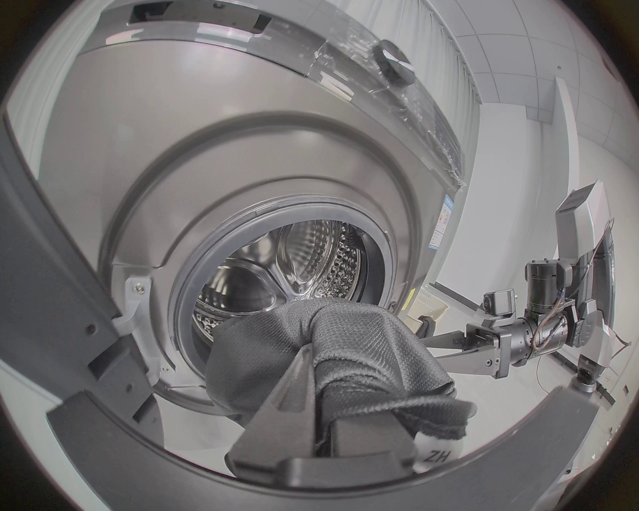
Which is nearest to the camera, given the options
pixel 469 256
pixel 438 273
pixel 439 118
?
pixel 439 118

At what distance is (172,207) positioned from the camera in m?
0.101

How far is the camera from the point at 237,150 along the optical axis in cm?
11.0

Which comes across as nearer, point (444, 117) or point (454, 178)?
point (444, 117)

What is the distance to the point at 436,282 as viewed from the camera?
2101 mm

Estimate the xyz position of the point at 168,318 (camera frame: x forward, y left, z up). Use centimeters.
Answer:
(12.2, 13.8, -5.9)

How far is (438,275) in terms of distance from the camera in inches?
82.43

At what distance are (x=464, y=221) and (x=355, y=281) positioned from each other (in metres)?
2.380

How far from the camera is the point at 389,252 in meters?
0.244

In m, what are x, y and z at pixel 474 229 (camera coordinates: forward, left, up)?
(1.725, -1.974, 0.319)

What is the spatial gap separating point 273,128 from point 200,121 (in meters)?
0.054

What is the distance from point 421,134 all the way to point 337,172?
0.138 metres

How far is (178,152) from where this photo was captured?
0.086 m

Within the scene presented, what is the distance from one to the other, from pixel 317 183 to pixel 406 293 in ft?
0.972

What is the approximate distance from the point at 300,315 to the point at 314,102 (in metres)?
0.156

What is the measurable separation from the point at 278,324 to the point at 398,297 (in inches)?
12.15

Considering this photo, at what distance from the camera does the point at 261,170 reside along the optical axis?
0.126 meters

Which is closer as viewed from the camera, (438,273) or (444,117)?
(444,117)

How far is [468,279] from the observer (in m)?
1.768

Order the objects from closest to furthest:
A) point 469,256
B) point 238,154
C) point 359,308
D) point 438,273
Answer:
point 359,308, point 238,154, point 469,256, point 438,273

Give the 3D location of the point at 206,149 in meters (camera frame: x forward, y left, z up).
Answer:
(0.098, 0.080, 0.075)

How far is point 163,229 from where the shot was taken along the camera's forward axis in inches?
4.04

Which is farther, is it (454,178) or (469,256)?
(469,256)
